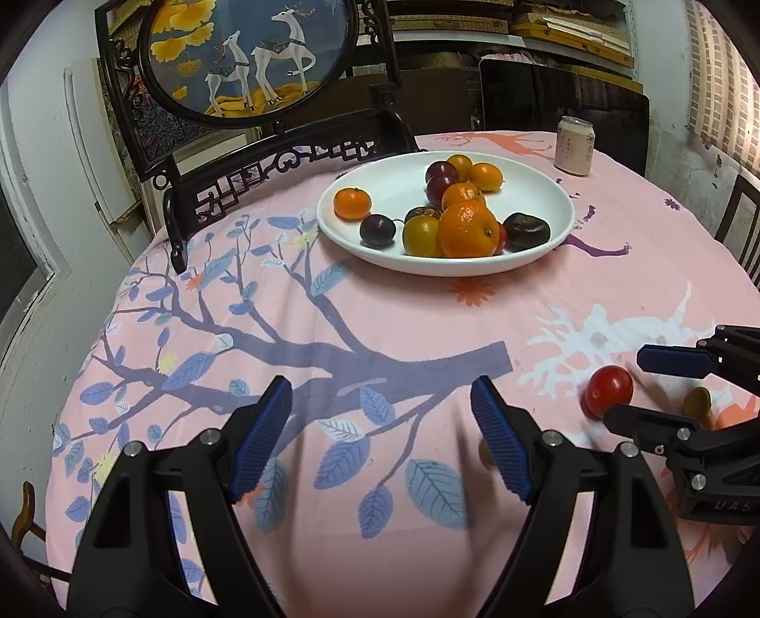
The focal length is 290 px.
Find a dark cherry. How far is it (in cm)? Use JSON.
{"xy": [375, 230], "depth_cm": 23.7}
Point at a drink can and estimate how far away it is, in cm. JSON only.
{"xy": [576, 136], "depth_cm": 31.4}
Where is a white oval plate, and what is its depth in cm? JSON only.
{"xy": [394, 181], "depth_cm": 34.5}
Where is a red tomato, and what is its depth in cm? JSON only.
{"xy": [611, 385], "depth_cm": 11.6}
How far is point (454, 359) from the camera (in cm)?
17.4
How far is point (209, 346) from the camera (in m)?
0.207
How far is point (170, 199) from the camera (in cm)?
29.1
